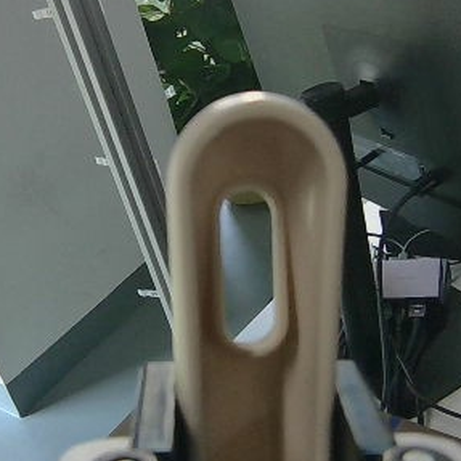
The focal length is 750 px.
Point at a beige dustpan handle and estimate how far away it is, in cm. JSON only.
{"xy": [256, 402], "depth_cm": 14.3}
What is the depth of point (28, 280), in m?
1.986
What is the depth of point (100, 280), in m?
2.176
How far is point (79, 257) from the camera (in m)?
2.101
